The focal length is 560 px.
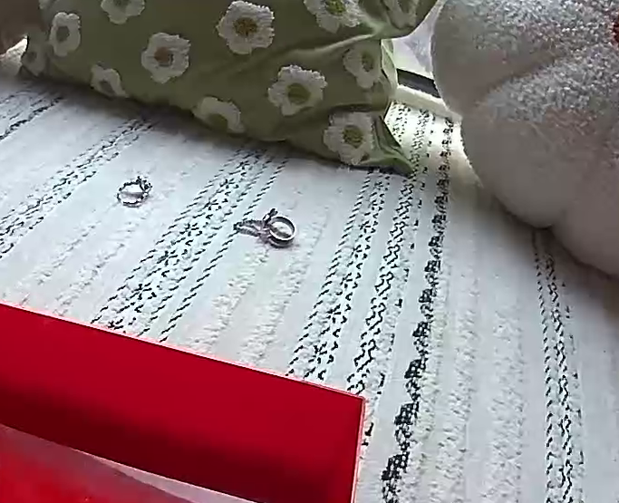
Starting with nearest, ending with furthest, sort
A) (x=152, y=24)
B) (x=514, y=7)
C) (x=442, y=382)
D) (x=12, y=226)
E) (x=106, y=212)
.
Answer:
(x=442, y=382) → (x=12, y=226) → (x=106, y=212) → (x=514, y=7) → (x=152, y=24)

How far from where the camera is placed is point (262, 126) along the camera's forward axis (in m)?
0.457

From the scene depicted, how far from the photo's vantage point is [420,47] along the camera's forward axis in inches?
24.65

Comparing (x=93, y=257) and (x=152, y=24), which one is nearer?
(x=93, y=257)

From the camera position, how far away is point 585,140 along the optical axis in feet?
1.242

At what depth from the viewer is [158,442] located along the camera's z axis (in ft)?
0.721

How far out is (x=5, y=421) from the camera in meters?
0.212

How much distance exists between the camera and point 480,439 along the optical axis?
10.63 inches

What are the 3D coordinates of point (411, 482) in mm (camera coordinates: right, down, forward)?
(50, 104, 241)

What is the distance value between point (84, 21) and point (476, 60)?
1.128 feet

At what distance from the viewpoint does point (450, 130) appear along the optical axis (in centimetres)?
60.5

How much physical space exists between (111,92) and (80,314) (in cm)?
28.3

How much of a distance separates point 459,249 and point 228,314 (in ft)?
0.633

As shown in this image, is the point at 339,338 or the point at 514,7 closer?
the point at 339,338

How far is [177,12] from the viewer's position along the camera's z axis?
17.23 inches

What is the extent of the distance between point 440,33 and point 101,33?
300 mm

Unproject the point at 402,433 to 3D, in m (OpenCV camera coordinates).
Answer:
(0.048, 0.088, 0.263)

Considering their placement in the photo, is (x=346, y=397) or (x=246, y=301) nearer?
(x=346, y=397)

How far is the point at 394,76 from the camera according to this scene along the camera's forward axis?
531 millimetres

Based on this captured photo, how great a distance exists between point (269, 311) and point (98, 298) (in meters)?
0.096

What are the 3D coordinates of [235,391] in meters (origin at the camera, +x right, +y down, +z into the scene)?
(-0.028, 0.054, 0.209)

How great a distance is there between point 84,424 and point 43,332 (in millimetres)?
46

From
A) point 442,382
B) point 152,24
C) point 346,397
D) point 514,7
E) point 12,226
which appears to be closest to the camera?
point 346,397
